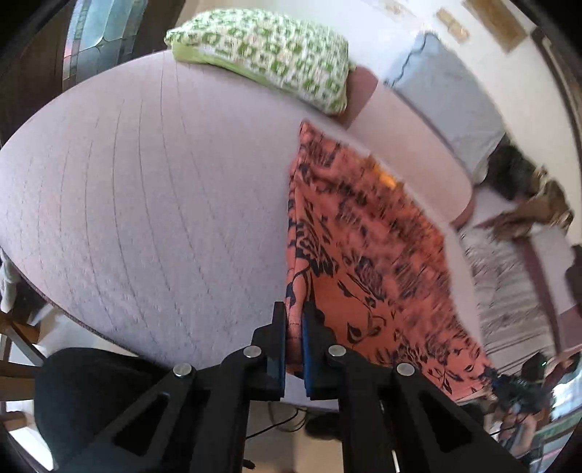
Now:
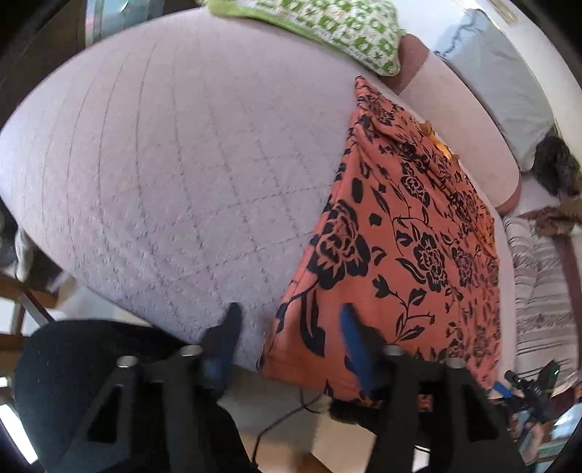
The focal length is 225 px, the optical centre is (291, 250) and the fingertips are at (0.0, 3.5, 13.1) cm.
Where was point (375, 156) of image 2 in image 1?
[314, 200]
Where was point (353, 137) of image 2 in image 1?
[294, 184]
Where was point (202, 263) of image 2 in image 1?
[172, 302]
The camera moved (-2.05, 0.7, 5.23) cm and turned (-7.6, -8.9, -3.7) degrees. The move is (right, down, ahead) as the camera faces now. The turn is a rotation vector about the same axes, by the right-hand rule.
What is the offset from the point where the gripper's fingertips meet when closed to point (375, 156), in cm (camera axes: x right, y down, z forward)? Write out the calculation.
Match in image 1: (314, 200)
Lens distortion: too large to triangulate
Estimated depth ≈ 23.8 cm
Right of the camera ≈ 10.0 cm
Down from the camera ≈ -11.3 cm
From the fingertips = (right, down, depth) − fingertips = (10.0, -11.3, 23.8) − (0.0, 3.5, 13.1) = (10.0, -14.8, 10.7) cm
Between the fingers? no
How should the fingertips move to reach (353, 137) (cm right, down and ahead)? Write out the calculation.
Match in image 1: (294, 184)
Lens distortion: too large to triangulate
Estimated depth ≈ 23.1 cm
Right of the camera ≈ 7.2 cm
Down from the camera ≈ -13.3 cm
From the fingertips = (right, down, depth) − fingertips = (7.2, -13.3, 23.1) − (0.0, 3.5, 13.1) = (7.2, -16.8, 10.0) cm
Between the fingers? no
